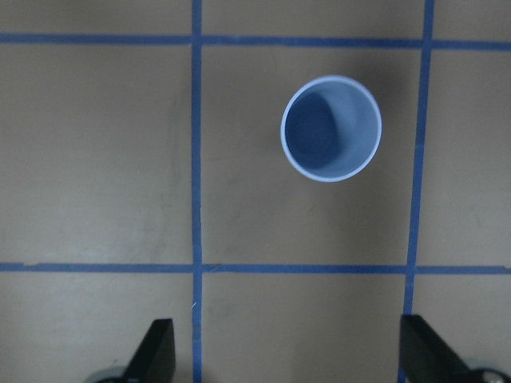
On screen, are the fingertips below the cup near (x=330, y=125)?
yes

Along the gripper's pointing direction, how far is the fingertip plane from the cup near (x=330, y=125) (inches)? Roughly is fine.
9

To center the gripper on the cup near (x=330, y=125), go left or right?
right

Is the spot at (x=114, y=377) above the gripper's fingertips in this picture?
no

